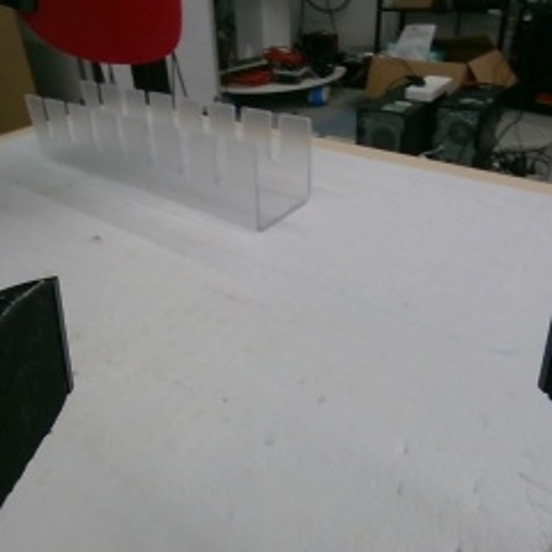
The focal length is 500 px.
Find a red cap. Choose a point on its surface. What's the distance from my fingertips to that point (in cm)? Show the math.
Where the fingertips would meet: at (290, 304), depth ≈ 11.2 cm
Red cap: at (109, 31), depth ≈ 35.8 cm
Ahead = object depth - fingertip depth = 35.8 - 11.2 = 24.6 cm
Right of the fingertips ≈ -11.1 cm
Down from the fingertips ≈ -18.2 cm
Straight-line distance = √(ahead² + right² + down²) = √(24.6² + (-11.1)² + (-18.2)²) = 32.6 cm
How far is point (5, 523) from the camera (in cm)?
19.0
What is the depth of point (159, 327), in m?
0.280
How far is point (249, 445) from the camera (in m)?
0.212
